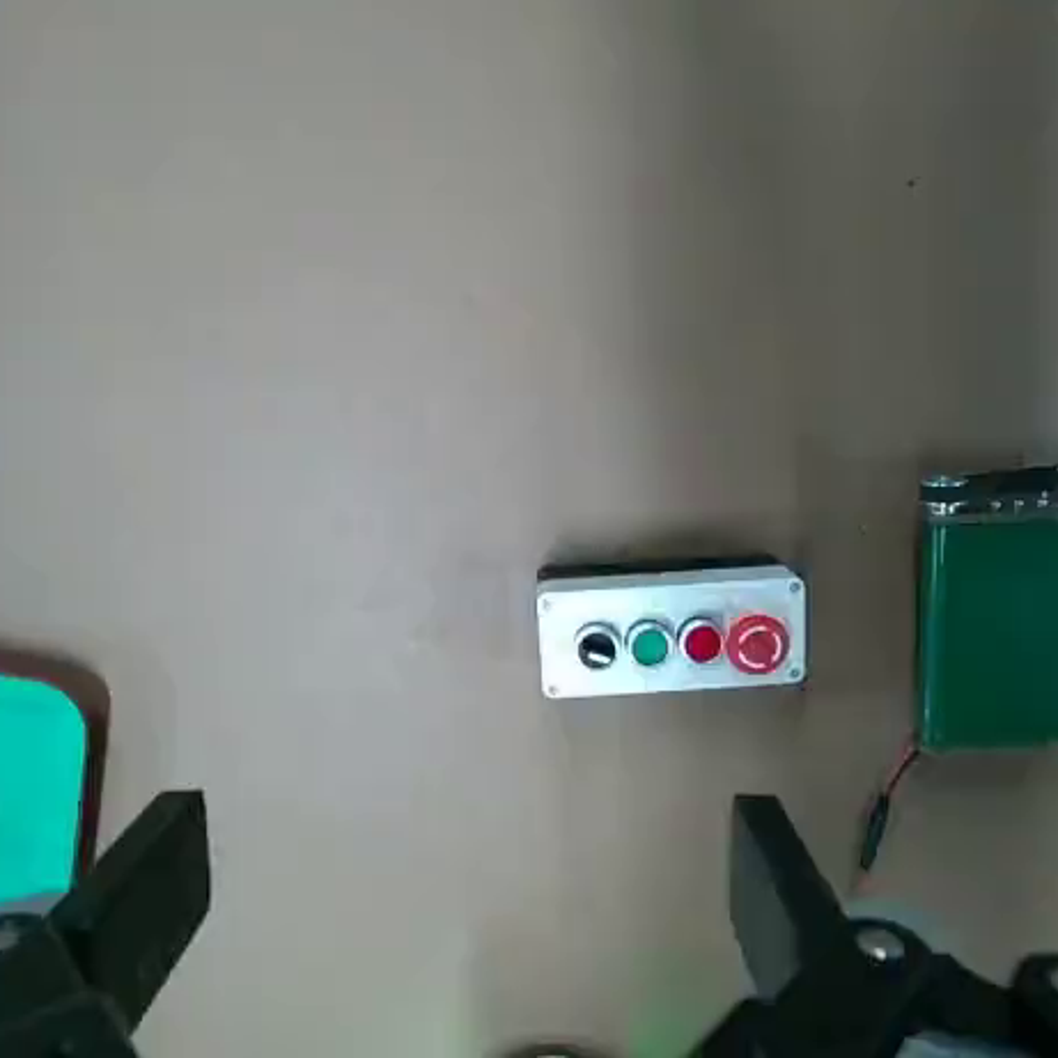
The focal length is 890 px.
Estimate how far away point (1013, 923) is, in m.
0.683
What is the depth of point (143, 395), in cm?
61.0
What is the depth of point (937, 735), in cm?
58.7
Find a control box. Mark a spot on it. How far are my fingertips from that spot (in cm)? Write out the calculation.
Where the fingertips would meet: pixel (475, 808), depth ~ 15.6 cm
Control box: pixel (698, 627), depth ~ 55.9 cm
Ahead = object depth - fingertip depth = 55.9 - 15.6 = 40.3 cm
Right of the fingertips ~ 11.9 cm
Down from the fingertips ~ 1.7 cm
Distance = sqrt(ahead**2 + right**2 + down**2) = sqrt(40.3**2 + 11.9**2 + 1.7**2) = 42.1 cm
